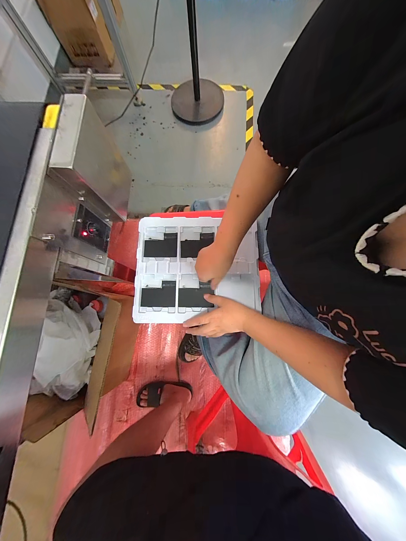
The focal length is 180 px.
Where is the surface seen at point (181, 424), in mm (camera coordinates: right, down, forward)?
(-96, 707, 837)

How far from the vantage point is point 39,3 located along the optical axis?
1032 mm

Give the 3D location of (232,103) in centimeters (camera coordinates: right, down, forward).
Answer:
(19.0, -107.2, 117.2)

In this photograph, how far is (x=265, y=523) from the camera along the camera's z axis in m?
0.28

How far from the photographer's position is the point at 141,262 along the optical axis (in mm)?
475

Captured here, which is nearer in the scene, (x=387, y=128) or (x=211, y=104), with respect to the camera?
(x=387, y=128)

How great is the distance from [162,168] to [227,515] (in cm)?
134.5

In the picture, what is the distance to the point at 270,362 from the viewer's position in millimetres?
385

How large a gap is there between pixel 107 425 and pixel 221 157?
4.979 ft

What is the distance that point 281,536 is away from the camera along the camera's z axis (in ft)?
0.86

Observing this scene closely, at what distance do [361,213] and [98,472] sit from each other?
75.4 centimetres

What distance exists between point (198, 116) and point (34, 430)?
5.230 ft

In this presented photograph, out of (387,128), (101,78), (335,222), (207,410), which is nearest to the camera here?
(387,128)

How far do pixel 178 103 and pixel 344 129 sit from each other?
4.498 feet

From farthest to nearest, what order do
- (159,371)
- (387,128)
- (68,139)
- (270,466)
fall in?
(159,371) → (270,466) → (68,139) → (387,128)

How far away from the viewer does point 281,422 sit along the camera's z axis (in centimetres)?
36.3

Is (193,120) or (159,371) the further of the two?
(193,120)

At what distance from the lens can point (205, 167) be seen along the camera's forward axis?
1.10 metres

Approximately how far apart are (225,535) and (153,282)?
18.00 inches

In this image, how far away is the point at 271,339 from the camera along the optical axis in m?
0.33

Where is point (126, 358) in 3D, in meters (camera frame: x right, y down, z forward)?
(-0.320, 0.368, 0.766)

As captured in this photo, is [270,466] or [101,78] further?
[101,78]

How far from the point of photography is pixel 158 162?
112.9cm
